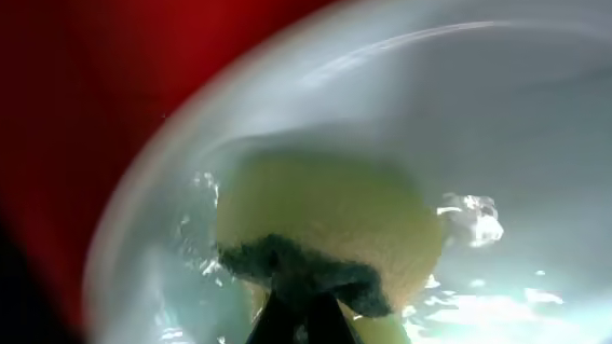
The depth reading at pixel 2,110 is 3.1 inches.
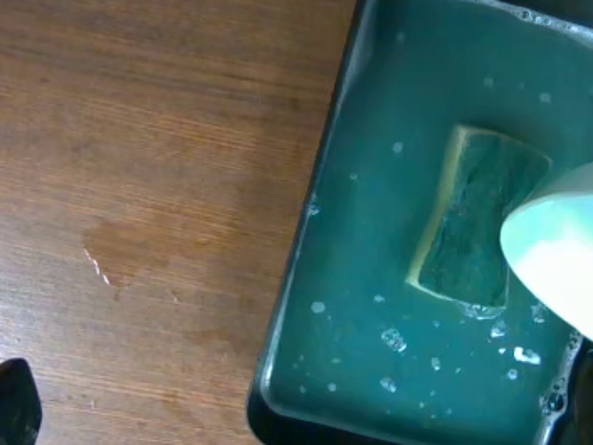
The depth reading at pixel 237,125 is 12.2 inches.
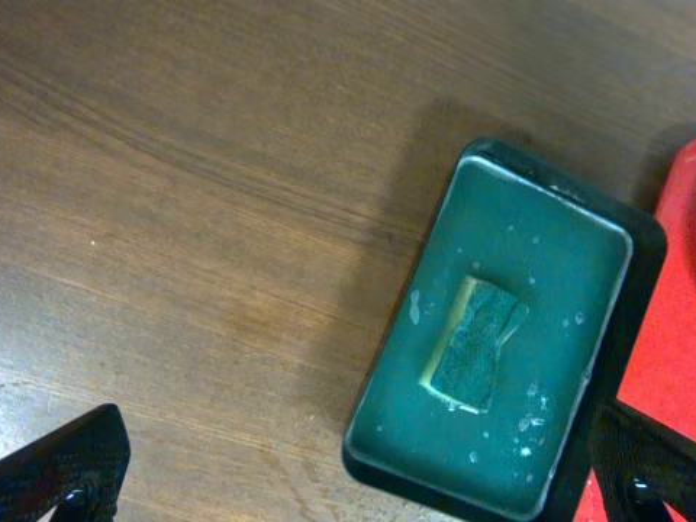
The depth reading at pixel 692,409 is 15.9 inches.
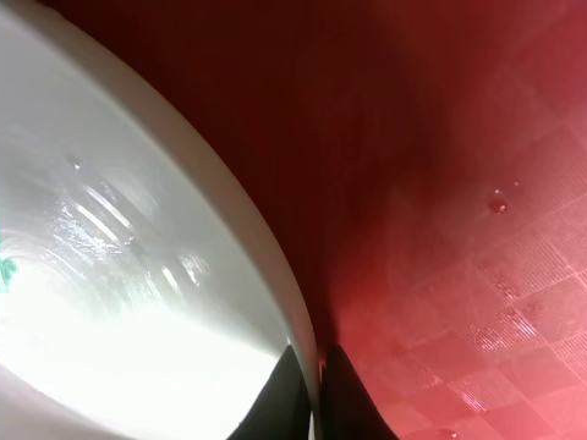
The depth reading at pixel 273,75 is 2.7 inches.
